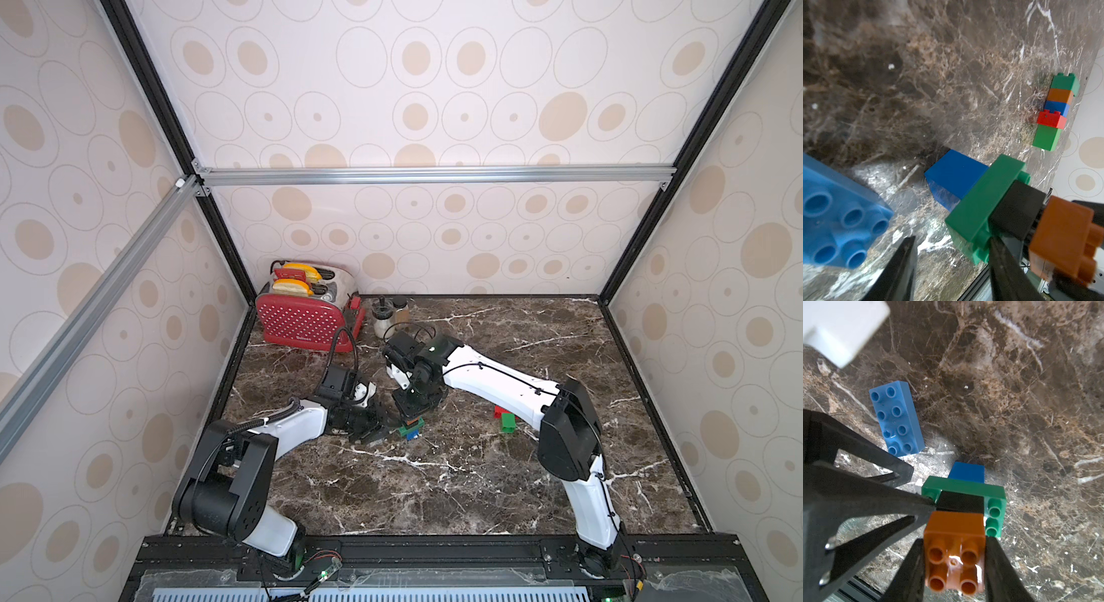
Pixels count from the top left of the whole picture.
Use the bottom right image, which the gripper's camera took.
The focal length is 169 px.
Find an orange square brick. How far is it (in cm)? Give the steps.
Pixel: (954, 535)
Edges: (923, 551), (984, 555)
Apparent span = √((984 − 923)² + (555 − 551)²) = 61 px
Physical span ≈ 3.1 cm
Depth = focal length × physical span ÷ apparent span = 169 × 3.1 ÷ 61 = 8.6 cm
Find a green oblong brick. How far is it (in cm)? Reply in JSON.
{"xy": [996, 509], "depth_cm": 12.3}
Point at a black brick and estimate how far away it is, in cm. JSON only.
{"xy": [961, 502], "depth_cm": 11.4}
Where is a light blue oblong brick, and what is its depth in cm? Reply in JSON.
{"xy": [897, 418], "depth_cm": 16.0}
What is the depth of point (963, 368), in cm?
15.5
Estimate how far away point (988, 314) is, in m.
0.141
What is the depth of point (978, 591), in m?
0.084
